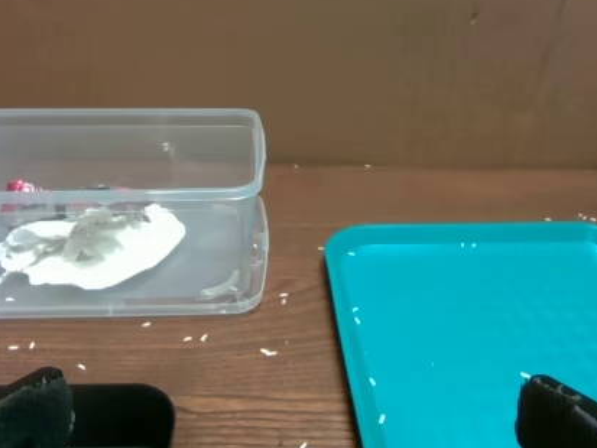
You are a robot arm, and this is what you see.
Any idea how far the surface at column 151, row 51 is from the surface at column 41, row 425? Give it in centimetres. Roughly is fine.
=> Around 54cm.
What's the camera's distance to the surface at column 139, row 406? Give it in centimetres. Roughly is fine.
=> That's 25cm.
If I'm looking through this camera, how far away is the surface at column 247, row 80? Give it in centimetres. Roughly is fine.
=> It's 57cm away.
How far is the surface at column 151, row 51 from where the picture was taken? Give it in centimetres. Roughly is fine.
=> Close to 55cm.
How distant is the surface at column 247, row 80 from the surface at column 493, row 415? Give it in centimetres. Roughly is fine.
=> It's about 44cm.
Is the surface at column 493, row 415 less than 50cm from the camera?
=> yes
